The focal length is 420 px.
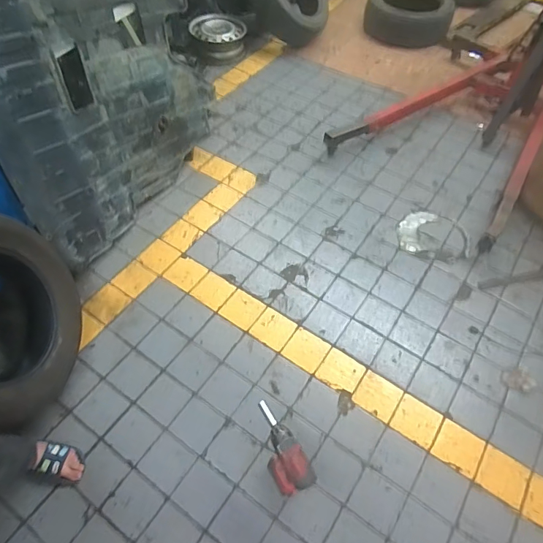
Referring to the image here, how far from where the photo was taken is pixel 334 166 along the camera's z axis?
2239 mm

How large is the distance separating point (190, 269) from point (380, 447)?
1.022 meters

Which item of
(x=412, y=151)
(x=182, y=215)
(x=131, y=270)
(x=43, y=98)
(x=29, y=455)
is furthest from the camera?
(x=412, y=151)

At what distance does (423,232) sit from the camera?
2011mm

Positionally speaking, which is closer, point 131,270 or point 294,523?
point 294,523

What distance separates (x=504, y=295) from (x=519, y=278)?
0.445ft

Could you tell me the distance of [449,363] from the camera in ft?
5.308

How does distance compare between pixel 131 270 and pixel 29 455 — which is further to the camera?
pixel 131 270

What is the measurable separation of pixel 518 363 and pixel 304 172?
1301 mm

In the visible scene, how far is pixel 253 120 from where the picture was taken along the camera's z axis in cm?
248.3

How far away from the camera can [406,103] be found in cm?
250.1

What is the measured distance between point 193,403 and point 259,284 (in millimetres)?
568

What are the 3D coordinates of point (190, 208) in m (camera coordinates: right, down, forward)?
(-0.397, -0.303, 2.011)

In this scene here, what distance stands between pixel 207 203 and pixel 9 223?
0.932 m

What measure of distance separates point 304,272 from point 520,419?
3.155 feet

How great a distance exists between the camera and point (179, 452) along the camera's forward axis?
1.371 metres

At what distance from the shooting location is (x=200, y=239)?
191.9 centimetres

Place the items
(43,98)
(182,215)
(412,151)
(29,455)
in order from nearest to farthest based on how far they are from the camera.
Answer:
(29,455) → (43,98) → (182,215) → (412,151)

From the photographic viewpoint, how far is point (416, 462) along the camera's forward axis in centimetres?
140.3

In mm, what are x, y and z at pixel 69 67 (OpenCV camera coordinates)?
(-739, -741, 1500)

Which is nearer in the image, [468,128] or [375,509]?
[375,509]

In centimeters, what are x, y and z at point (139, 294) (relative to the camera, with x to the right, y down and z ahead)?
(-55.4, 9.9, 170.8)

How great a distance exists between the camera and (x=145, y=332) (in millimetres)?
1622
